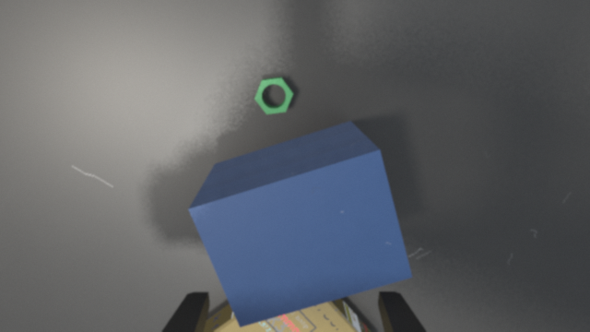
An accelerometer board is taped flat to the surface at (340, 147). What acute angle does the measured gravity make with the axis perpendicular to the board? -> 90 deg
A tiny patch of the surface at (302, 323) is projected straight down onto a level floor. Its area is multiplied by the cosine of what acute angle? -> 0 deg
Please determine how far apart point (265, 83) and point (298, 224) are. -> 0.043 m
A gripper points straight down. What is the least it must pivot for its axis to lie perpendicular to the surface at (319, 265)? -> 0 deg
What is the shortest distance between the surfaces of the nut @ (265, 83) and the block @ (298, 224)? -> 0.009 m
